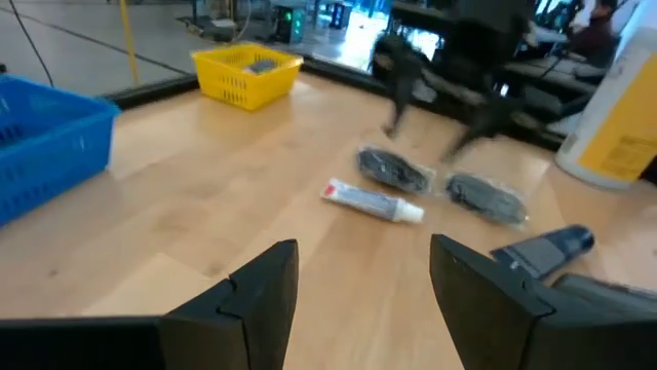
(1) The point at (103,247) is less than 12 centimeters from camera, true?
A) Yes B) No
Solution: B
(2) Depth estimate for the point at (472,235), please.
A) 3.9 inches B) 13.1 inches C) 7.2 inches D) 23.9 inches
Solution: B
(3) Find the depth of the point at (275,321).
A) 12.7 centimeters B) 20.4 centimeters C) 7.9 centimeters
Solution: C
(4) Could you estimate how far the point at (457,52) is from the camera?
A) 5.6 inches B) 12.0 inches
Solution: B
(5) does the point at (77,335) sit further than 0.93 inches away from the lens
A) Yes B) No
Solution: A
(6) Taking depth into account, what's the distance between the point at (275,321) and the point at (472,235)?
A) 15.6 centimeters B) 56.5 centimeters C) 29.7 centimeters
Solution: C
